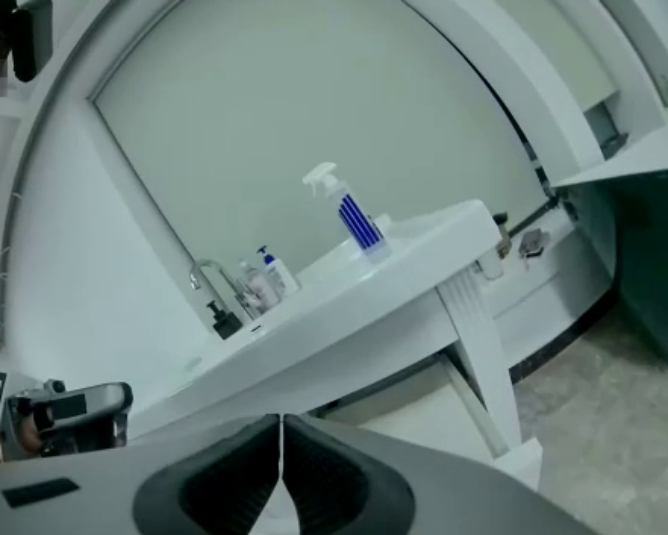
> Straight-line distance, the blue spray bottle @ (355, 215) to the spot at pixel (141, 156)? Use cm. No need to be exact. Return JSON.
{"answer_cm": 113}
> How far away from the viewer does the blue spray bottle @ (355, 215) sit? Use cm. No need to be exact. Return JSON.
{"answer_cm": 53}
> How far off is the drawer @ (471, 406) from whoever took this picture? Use cm. No need to be exact. Return JSON.
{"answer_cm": 25}
> Quick sanity check: the spot at pixel (135, 162) more than 40 cm out from the camera? Return JSON.
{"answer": true}
> What distance is there between the spot at pixel (174, 240) and the drawer @ (471, 406)? Use cm. No need to be exact. Return JSON.
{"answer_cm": 117}
> What's the depth to the spot at pixel (435, 146)? Use cm. No need to be exact. Return JSON.
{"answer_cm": 84}
> the depth at the spot at pixel (174, 240)? Use cm. No need to be exact. Return JSON.
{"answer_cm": 90}
